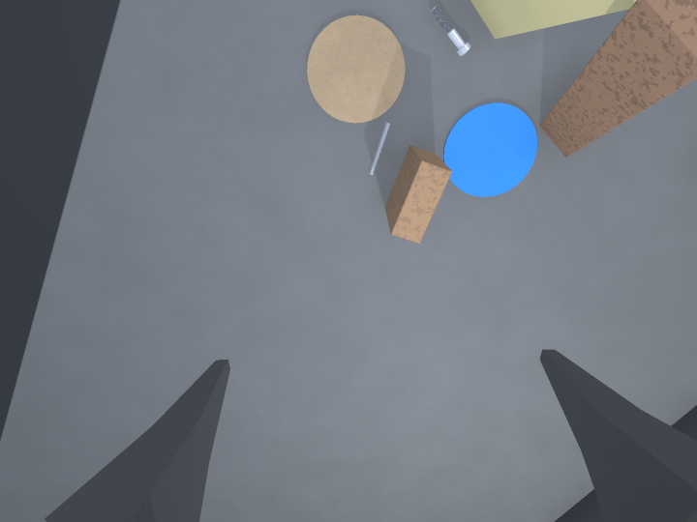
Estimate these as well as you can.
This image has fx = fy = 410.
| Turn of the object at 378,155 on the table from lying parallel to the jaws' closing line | 71 degrees |
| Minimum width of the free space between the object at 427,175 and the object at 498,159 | 0.8 centimeters |
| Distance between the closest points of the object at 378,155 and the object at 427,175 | 2.5 centimeters |
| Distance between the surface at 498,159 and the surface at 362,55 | 17.4 centimeters |
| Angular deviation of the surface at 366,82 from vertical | 90 degrees |
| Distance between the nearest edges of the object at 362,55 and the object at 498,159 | 6.5 centimeters |
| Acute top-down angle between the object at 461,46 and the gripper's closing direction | 48 degrees |
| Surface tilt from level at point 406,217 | 1 degree |
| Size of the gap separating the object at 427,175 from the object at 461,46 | 9.2 centimeters |
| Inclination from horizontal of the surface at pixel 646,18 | 90 degrees |
